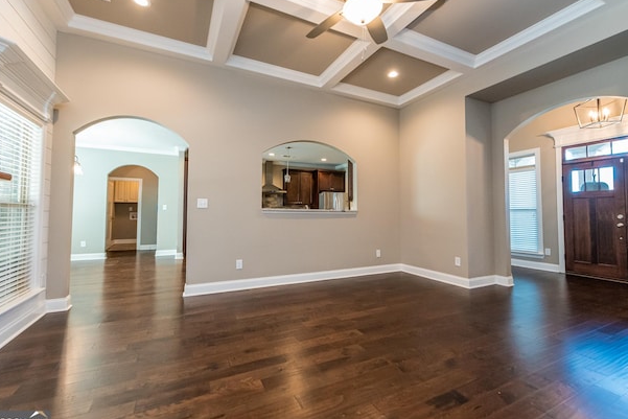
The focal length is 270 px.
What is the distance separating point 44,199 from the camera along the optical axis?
9.03 ft

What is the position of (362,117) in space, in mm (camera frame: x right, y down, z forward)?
(831, -1583, 4606)

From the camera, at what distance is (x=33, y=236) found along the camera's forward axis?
2.64 metres

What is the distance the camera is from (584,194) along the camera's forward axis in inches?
177

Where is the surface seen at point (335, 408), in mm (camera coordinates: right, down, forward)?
(118, 1060, 1432)

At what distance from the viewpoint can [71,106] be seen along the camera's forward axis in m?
2.94

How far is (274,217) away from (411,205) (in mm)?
2428

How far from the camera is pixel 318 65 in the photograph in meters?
3.68

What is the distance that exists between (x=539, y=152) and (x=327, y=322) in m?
5.30

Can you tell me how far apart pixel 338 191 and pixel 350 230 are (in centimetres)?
492

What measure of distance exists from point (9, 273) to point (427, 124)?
5314 millimetres

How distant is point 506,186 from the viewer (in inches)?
156

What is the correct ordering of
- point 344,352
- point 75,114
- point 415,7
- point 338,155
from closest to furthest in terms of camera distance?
point 344,352 → point 415,7 → point 75,114 → point 338,155

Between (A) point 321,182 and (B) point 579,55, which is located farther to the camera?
(A) point 321,182

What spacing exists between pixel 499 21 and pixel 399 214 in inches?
118

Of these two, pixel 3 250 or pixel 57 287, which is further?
pixel 57 287

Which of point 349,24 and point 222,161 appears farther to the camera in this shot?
point 222,161

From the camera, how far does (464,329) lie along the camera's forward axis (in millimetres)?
2390

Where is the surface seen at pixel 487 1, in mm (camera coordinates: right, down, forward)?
(1647, -1972, 2517)

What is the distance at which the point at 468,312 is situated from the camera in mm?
2793

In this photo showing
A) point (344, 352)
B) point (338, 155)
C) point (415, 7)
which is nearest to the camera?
point (344, 352)

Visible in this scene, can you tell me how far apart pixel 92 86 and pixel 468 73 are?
183 inches

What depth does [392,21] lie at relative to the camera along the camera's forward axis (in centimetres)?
267
